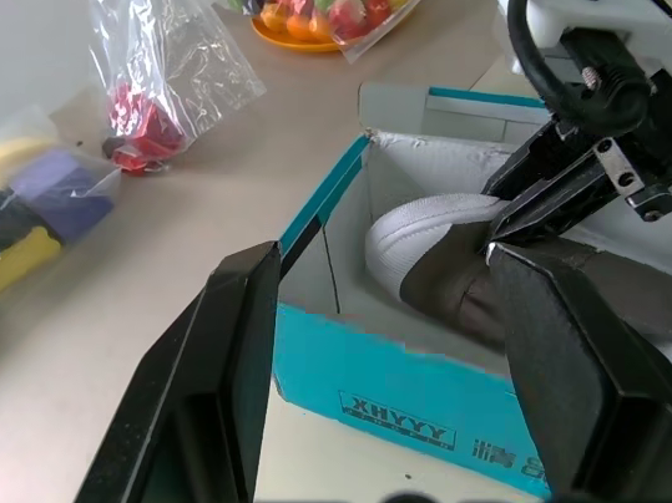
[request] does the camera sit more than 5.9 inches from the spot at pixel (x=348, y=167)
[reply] yes
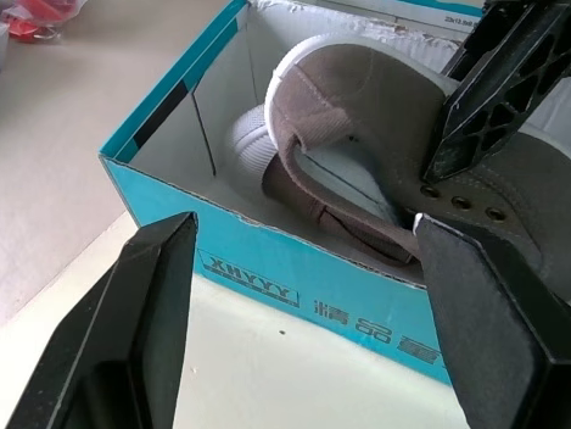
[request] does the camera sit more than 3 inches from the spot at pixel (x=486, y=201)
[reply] yes
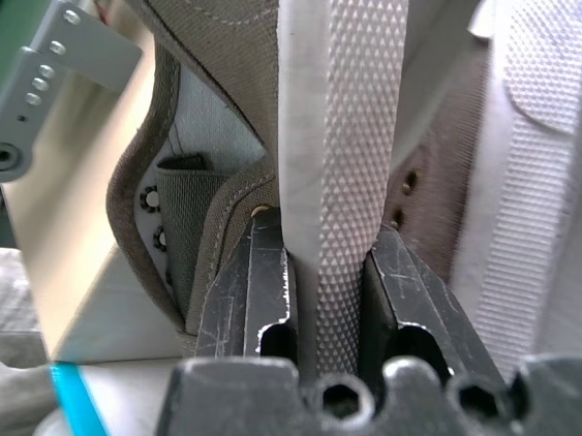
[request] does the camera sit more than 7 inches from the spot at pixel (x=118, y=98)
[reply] yes
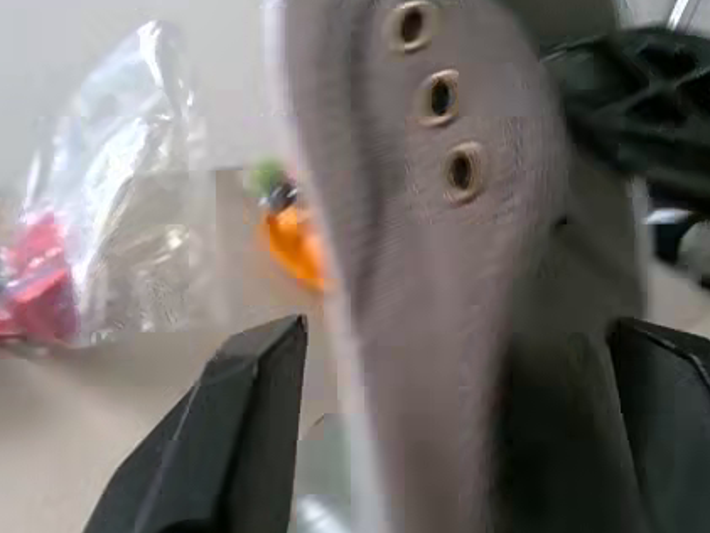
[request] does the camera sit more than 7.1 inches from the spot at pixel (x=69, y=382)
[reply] yes
